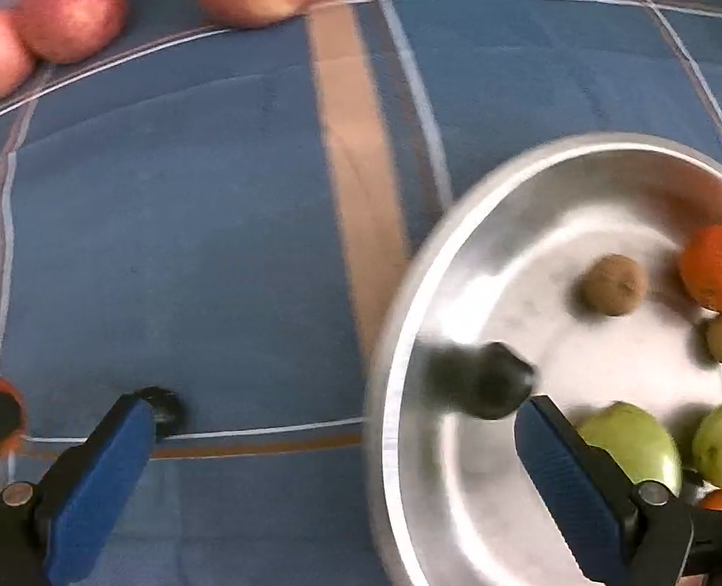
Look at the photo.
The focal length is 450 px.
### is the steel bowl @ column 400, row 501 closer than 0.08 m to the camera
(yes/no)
no

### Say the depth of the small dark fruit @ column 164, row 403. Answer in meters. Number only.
0.154

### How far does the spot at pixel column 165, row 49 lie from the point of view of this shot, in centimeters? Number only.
21.6

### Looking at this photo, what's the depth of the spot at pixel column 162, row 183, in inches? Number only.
7.5

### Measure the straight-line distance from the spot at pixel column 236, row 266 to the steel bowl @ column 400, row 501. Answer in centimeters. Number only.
11.2

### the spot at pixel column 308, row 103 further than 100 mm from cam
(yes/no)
yes

